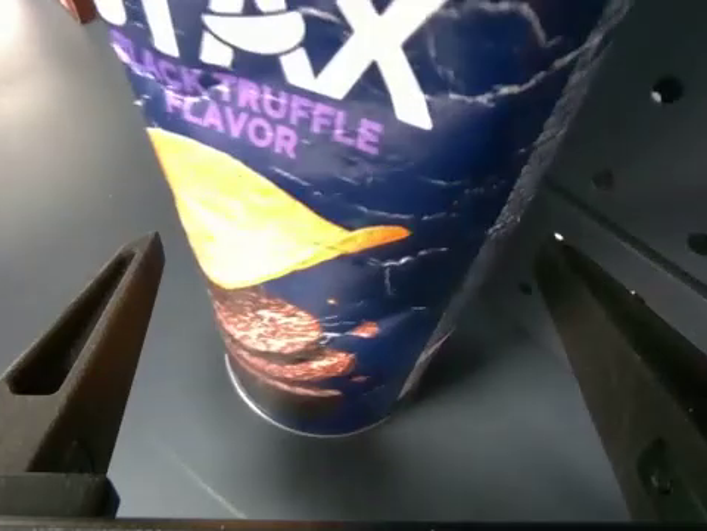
Which sits closer to the camera, point (254, 205) or point (77, 37), in this frame? Reply in plain English.
Point (254, 205), by the look of it.
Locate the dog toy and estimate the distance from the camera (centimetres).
I can't find the dog toy in this picture.
Which is at less depth: point (660, 117) or the can at (335, 221)? Reply in plain English.
The can at (335, 221), I think.
What's the distance to point (217, 348) from the camera position (centimetres)? Reply in plain English.
Approximately 17.2 centimetres.
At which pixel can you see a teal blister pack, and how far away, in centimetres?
There isn't a teal blister pack in this view.
